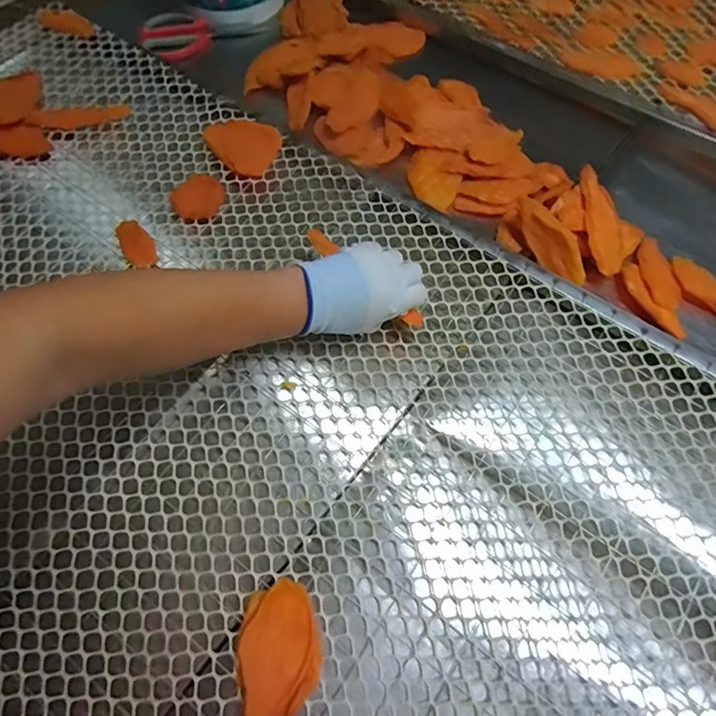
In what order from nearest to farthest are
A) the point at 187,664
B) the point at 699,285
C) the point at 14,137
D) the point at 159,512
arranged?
the point at 187,664 → the point at 159,512 → the point at 699,285 → the point at 14,137

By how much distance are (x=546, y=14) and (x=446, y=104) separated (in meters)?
0.242

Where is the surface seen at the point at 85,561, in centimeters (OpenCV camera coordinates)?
(-23.6, 17.6, 41.1)

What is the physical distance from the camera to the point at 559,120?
64.9cm

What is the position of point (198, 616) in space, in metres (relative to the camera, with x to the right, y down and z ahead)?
(-0.134, 0.217, 0.399)

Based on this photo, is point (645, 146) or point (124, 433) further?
point (645, 146)

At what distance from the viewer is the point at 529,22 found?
66.6cm

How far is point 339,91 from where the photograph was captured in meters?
0.611

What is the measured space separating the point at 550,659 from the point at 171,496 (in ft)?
1.164

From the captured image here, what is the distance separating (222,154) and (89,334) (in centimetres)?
38.6

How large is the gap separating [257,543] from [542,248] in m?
0.426

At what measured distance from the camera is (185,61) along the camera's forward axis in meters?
0.682

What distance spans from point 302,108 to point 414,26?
0.745 ft

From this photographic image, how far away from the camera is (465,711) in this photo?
37.9 centimetres

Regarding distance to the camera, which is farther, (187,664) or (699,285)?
(699,285)

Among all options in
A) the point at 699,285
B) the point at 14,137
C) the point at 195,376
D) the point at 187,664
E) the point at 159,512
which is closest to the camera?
the point at 187,664

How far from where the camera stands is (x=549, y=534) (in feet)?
1.398

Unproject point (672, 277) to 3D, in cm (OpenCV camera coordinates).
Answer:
(35.0, -9.0, 52.9)

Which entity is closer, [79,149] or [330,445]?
[330,445]

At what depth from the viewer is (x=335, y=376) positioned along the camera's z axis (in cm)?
49.1

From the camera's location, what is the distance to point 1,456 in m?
0.446

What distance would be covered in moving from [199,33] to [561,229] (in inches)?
22.80

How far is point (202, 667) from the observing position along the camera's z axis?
15.25 inches
